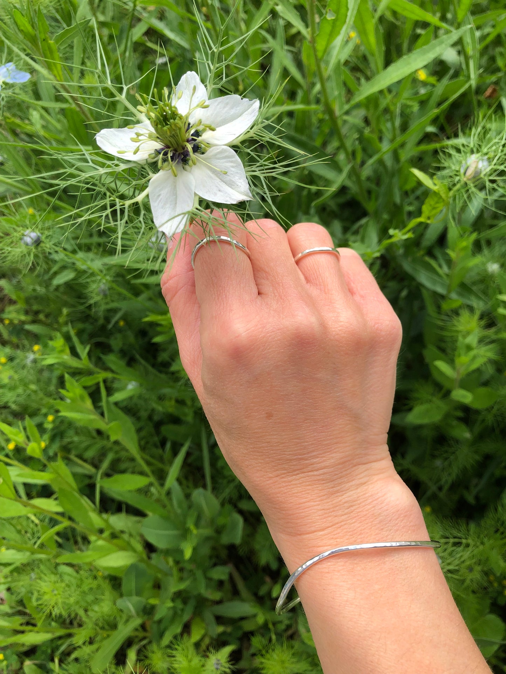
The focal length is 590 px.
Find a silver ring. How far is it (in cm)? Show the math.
Position in the image: (218, 239)
Edge pixels: (193, 248), (245, 246)
Apparent size = √((245 - 193)² + (248 - 246)²) = 52 px
Actual size ≈ 1.9 cm
Depth = focal length × actual size / apparent size = 590 × 1.9 / 52 = 21.6 cm
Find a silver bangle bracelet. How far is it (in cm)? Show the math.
Position in the image: (337, 551)
Edge pixels: (279, 596), (437, 540)
Apparent size = √((437 - 279)² + (596 - 540)²) = 168 px
Actual size ≈ 6.3 cm
Depth = focal length × actual size / apparent size = 590 × 6.3 / 168 = 22.1 cm
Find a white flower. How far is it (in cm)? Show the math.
Position in the image: (187, 149)
Edge pixels: (154, 223), (211, 99)
Apparent size = √((211 - 154)² + (223 - 99)²) = 136 px
Actual size ≈ 4.8 cm
Depth = focal length × actual size / apparent size = 590 × 4.8 / 136 = 20.8 cm
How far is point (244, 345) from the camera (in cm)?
20.8
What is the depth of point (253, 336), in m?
0.209
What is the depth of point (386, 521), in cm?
22.2
